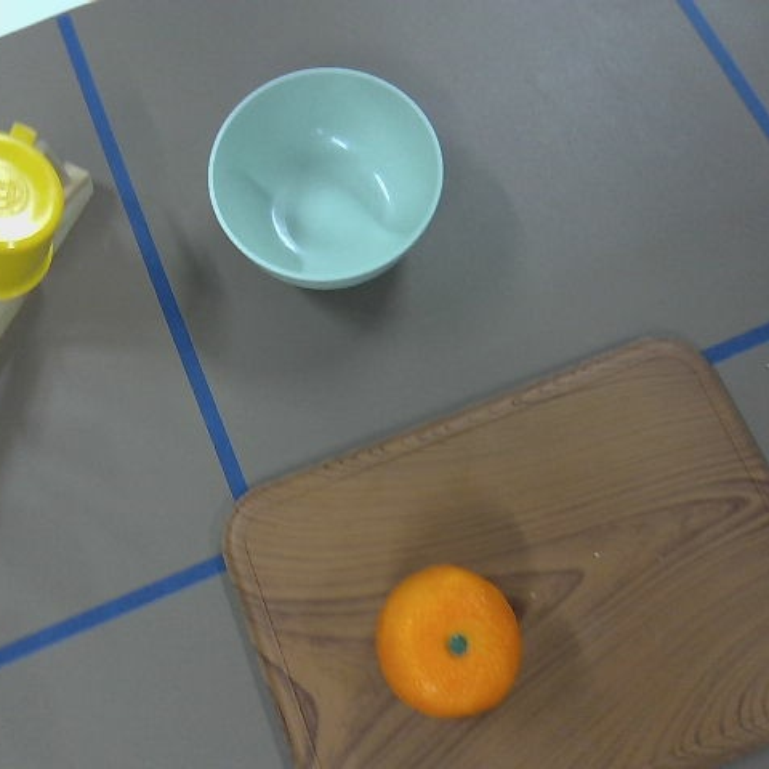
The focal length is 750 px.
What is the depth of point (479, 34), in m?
0.513
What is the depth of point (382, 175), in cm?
47.2
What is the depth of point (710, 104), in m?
0.484
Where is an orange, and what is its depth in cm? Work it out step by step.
Location: (449, 641)
Endpoints: (379, 664), (514, 619)
Span in the image = sqrt((514 - 379)^2 + (664 - 619)^2) = 142 px
Physical span ≈ 6.9 cm
Depth = focal length * physical span / span in the image = 750 * 6.9 / 142 = 36.4 cm
